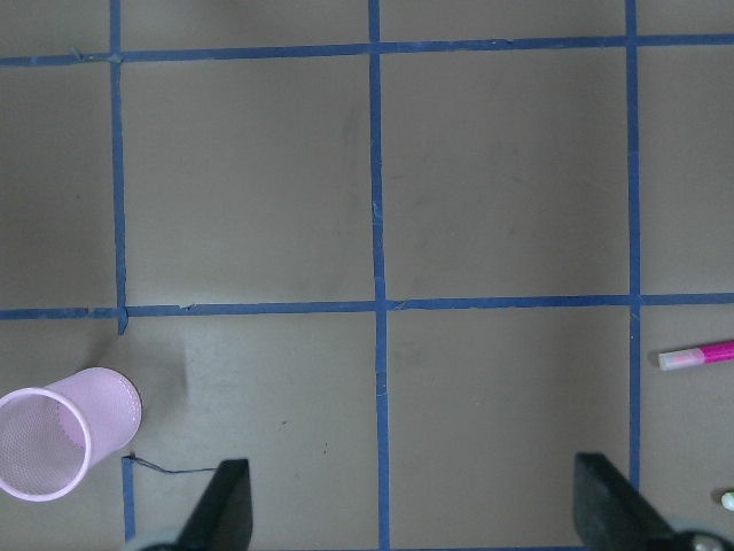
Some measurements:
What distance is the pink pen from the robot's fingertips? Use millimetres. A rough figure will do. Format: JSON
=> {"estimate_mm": 448}
